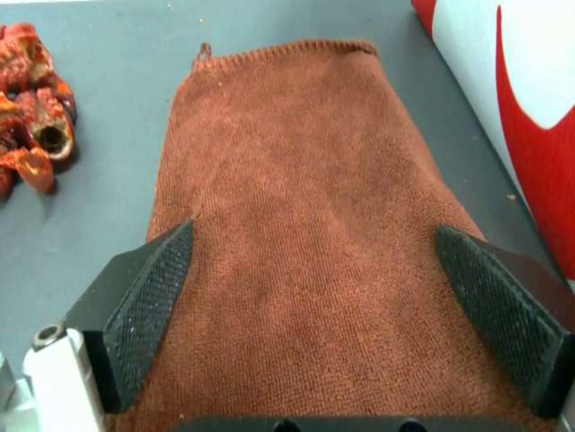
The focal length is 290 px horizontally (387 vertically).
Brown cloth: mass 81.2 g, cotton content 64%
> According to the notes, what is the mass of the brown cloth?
81.2 g
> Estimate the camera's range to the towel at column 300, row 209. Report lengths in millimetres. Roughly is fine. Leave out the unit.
124
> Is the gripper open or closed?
The gripper is open.
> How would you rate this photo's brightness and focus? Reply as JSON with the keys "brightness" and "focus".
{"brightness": "well lit", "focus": "mostly sharp"}
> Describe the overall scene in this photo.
A reddish-brown ribbed cloth lies on a dark grey surface, with dark gripper fingers on either side of it. Shiny, crinkled orange-red pieces sit at the upper left, and a red and white object is at the upper right.
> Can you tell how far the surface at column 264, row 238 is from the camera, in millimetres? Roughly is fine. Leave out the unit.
117
